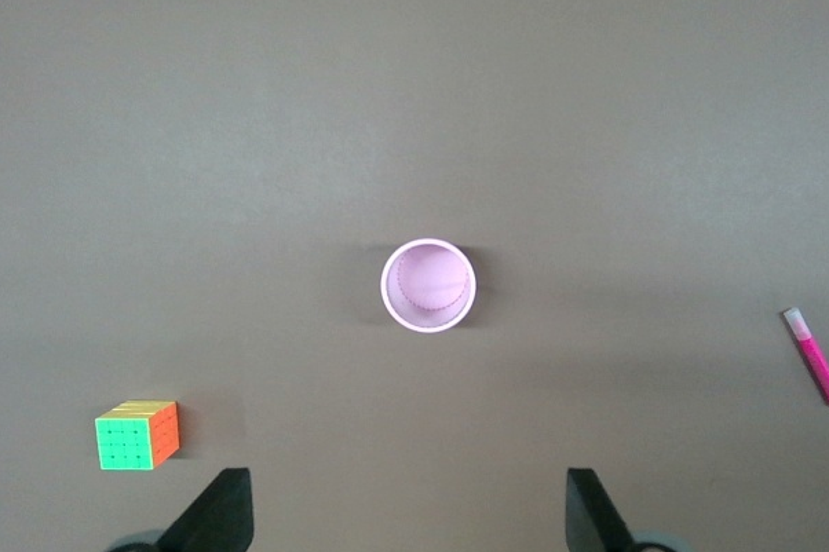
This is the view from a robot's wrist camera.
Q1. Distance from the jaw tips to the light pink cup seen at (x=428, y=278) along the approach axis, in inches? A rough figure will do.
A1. Around 17 in to go.

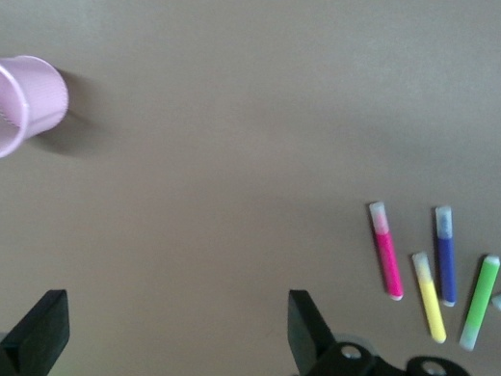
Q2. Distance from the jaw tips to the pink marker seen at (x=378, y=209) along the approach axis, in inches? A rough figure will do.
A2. Around 10 in to go.

